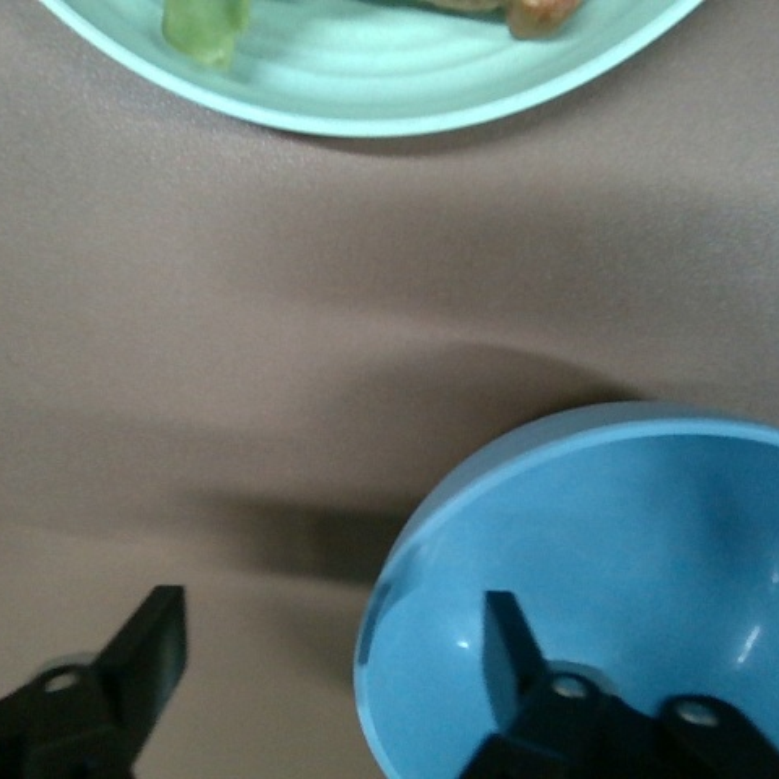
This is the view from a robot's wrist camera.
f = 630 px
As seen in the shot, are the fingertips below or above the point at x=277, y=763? above
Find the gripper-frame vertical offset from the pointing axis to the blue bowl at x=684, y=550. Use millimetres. 14 up
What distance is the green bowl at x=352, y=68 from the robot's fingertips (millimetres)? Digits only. 140
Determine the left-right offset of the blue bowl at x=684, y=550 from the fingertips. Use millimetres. 103 right
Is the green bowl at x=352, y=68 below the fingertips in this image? no
